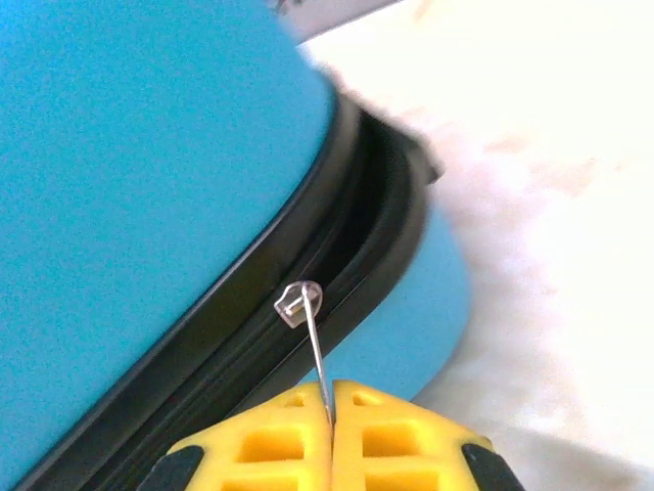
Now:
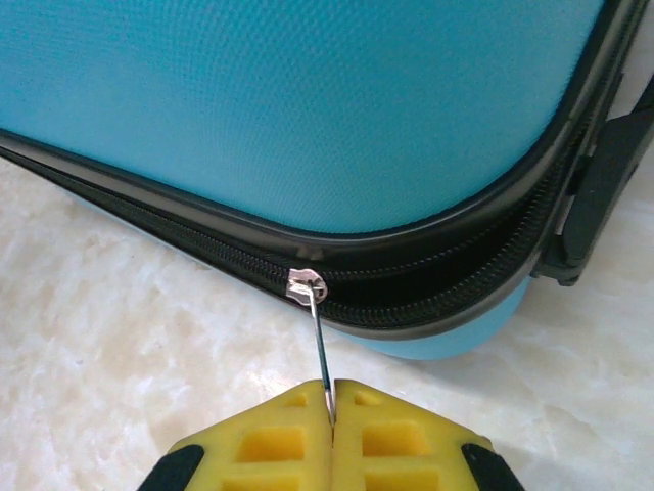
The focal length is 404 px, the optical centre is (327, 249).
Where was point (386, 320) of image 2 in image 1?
moved
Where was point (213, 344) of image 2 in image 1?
out of view
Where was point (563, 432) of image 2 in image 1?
out of view
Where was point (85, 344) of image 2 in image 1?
out of view
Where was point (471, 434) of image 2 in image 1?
on the gripper
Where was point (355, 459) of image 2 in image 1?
on the gripper
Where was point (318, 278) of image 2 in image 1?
moved
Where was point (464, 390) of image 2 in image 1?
out of view
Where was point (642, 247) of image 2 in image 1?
out of view
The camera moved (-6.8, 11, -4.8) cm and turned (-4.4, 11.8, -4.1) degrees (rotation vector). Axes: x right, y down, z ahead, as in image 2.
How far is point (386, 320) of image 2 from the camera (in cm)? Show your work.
In image 1: it moved, so can't triangulate
Estimated depth ~ 10.6 cm
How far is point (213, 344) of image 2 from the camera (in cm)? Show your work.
In image 1: out of view, so can't triangulate
Estimated depth ~ 24.5 cm
